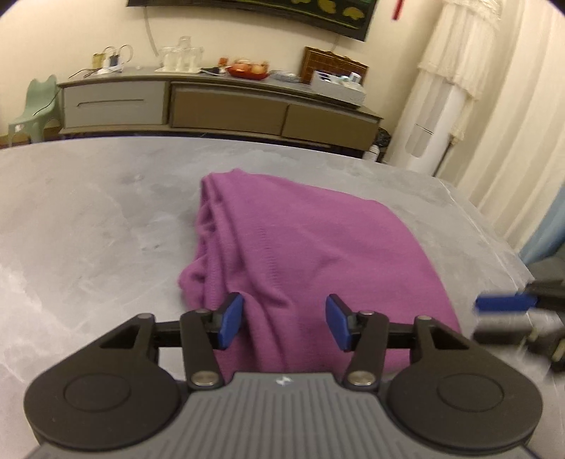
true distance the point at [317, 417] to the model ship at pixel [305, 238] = not found
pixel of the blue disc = no blue disc visible
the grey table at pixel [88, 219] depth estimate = 23 centimeters
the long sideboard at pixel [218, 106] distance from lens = 111 centimeters
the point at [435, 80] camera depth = 120 centimeters
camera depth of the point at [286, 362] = 14 centimeters
